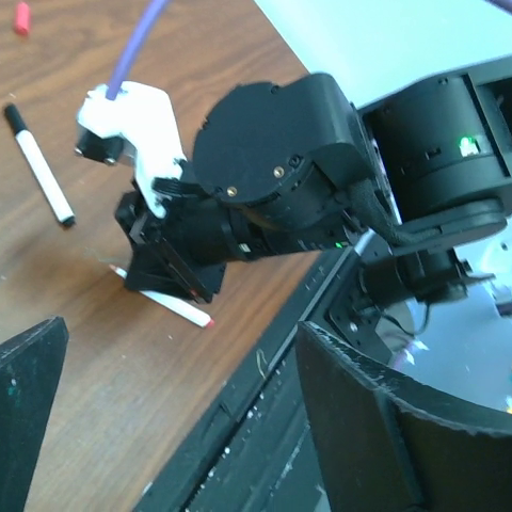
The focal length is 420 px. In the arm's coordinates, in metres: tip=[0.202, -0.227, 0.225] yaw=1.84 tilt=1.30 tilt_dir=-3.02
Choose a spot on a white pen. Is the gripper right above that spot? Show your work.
White pen: at (198, 319)
Going straight down, the gripper lands at: (51, 390)
Error right in the picture ≈ 0.128 m
Error up in the picture ≈ 0.075 m
Picture right, in the arm's axes = (cos(yaw), sin(yaw)) = (cos(1.84), sin(1.84)) = (-0.266, 0.964)
Picture up, in the arm's axes = (-sin(yaw), cos(yaw)) = (-0.964, -0.266)
Move = error right × picture right + error up × picture up = 0.128 × (-0.266, 0.964) + 0.075 × (-0.964, -0.266) = (-0.106, 0.103) m
Target = tip + move = (0.202, -0.227) + (-0.106, 0.103) = (0.096, -0.124) m
Distance to move = √((-0.106)² + 0.103²) = 0.148 m
Lined up (within 0.02 m)? 0.148 ≥ 0.02, so no
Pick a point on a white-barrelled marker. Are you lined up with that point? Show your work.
White-barrelled marker: at (26, 139)
Going straight down, the gripper lands at: (51, 390)
Error right in the picture ≈ -0.055 m
Error up in the picture ≈ 0.209 m
Picture right, in the arm's axes = (cos(yaw), sin(yaw)) = (cos(1.84), sin(1.84)) = (-0.266, 0.964)
Picture up, in the arm's axes = (-sin(yaw), cos(yaw)) = (-0.964, -0.266)
Move = error right × picture right + error up × picture up = -0.055 × (-0.266, 0.964) + 0.209 × (-0.964, -0.266) = (-0.187, -0.109) m
Target = tip + move = (0.202, -0.227) + (-0.187, -0.109) = (0.015, -0.336) m
Distance to move = √((-0.187)² + (-0.109)²) = 0.216 m
Lined up (within 0.02 m)? 0.216 ≥ 0.02, so no
